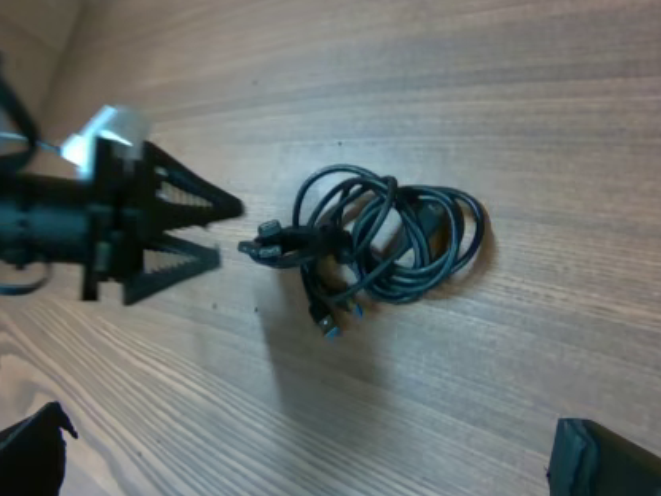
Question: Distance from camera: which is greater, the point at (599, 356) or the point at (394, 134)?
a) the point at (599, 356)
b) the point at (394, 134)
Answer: b

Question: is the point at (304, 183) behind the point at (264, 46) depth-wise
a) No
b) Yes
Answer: a

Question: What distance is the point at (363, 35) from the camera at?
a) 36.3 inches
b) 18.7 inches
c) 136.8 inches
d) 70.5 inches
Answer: b

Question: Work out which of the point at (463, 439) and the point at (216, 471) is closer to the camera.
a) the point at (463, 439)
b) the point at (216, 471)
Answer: a

